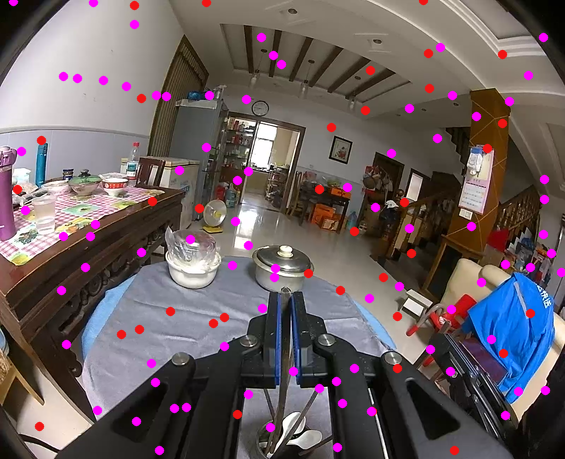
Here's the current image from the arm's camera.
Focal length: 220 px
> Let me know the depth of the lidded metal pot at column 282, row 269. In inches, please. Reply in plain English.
It's 27in away.
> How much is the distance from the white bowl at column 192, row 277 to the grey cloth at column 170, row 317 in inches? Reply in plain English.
Estimated: 6in.
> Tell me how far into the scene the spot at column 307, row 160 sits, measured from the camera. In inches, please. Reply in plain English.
The depth is 182in.
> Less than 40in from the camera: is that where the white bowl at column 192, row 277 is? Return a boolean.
true
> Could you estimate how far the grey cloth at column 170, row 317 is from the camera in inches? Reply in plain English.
Maybe 19in.
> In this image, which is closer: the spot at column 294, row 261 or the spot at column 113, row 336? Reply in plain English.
It looks like the spot at column 113, row 336 is nearer.
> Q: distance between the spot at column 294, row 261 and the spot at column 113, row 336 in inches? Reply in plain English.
23in
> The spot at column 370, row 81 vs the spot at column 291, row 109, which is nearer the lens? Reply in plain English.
The spot at column 370, row 81 is closest.
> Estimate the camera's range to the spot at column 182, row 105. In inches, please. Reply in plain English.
It's about 94in away.
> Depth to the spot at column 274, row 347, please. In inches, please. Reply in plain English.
About 3in from the camera.
